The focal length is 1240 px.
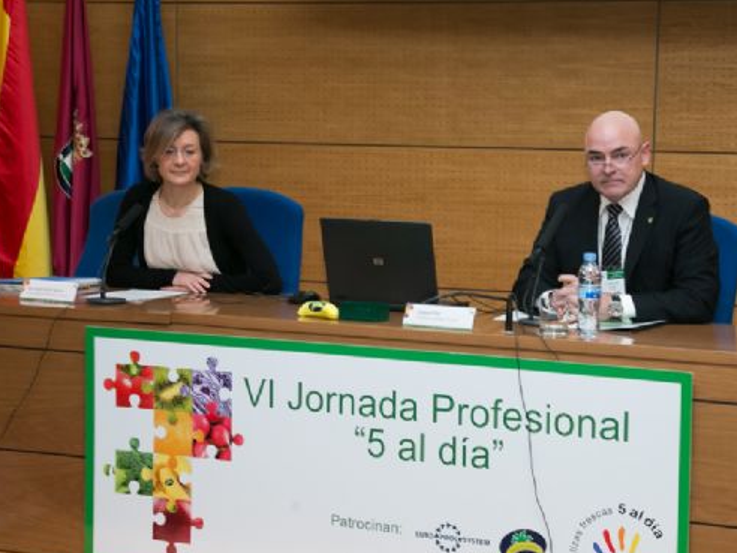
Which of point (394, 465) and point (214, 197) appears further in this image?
point (214, 197)

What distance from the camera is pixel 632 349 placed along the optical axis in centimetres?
258

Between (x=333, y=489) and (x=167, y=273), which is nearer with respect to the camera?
(x=333, y=489)

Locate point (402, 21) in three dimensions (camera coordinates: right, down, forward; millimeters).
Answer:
(138, -1040, 5075)

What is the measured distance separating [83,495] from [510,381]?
1.11 m

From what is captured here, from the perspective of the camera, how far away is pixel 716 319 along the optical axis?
3.44 m

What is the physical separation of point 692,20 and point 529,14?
0.63 m

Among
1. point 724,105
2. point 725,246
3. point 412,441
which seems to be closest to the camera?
point 412,441

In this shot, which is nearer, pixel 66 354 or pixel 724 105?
pixel 66 354

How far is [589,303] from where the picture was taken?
9.25 feet

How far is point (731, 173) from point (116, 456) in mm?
2810

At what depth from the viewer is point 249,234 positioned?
3911mm

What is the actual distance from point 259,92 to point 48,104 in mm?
994

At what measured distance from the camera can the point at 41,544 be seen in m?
3.07

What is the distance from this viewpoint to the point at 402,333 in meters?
2.75

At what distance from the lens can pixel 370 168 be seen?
5.18 metres

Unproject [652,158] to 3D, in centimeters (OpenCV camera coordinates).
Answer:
(111, -46, 486)

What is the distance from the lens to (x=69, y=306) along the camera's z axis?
308cm

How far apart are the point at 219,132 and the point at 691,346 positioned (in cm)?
315

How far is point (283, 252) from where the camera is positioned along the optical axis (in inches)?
158

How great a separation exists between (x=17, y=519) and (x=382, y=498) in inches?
38.9

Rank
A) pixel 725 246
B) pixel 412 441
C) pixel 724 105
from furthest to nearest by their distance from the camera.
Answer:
pixel 724 105 > pixel 725 246 > pixel 412 441

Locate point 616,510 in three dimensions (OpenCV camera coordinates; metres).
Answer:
(0.51, 0.48, 2.57)
